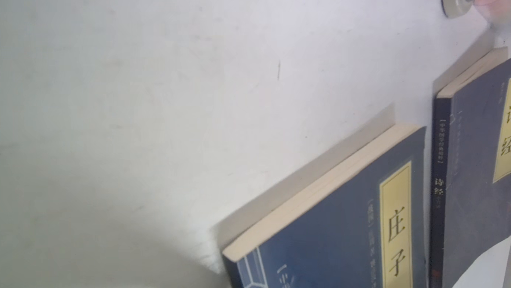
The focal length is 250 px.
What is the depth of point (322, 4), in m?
0.093
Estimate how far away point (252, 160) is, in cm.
8.9
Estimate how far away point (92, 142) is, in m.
0.061
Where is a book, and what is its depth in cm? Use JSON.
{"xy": [484, 105], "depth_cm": 18.0}
